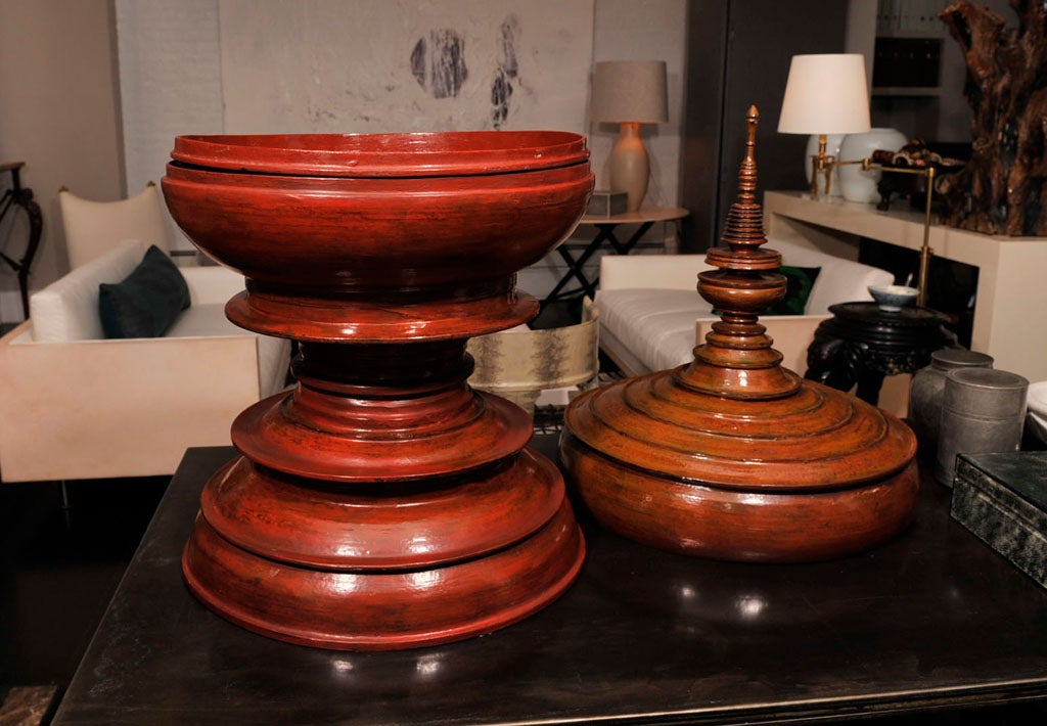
physical length of the red lacquer pedestal bowl at (380, 383): 53 cm
depth reading for the red lacquer pedestal bowl at (380, 383): 170 cm
object width the metal canister at (979, 416): 11 cm
the black carved stand camera distance: 374 cm
